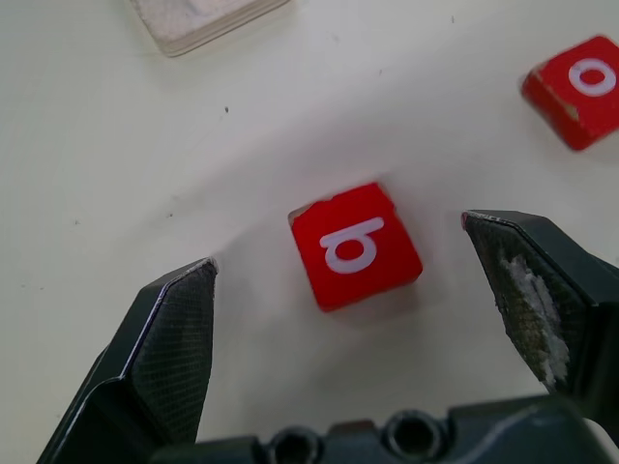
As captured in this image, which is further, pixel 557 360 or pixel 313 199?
pixel 313 199

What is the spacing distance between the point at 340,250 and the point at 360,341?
0.082 feet

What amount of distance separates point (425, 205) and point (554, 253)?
0.157 ft

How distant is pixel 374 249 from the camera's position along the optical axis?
4.07 inches

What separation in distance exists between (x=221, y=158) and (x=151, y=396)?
0.259 feet

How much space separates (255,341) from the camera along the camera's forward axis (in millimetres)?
104

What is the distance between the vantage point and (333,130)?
0.408 ft

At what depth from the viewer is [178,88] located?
130mm

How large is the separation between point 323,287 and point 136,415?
53 mm

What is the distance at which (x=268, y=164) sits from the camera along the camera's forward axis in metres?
0.122

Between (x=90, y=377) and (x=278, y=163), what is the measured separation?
0.263ft

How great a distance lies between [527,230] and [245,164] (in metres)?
0.082

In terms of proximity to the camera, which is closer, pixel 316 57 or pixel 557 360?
pixel 557 360

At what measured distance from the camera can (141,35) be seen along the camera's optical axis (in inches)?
5.32

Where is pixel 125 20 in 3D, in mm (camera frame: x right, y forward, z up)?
(-65, 137, 77)

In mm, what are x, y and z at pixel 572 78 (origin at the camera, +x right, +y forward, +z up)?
(79, 112, 45)

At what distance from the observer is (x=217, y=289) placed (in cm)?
11.1

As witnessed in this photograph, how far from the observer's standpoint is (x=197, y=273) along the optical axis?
91 mm

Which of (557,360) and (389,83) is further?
(389,83)

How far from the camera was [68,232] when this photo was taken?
0.121 meters

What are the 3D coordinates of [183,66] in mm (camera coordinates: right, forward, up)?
(-42, 132, 58)
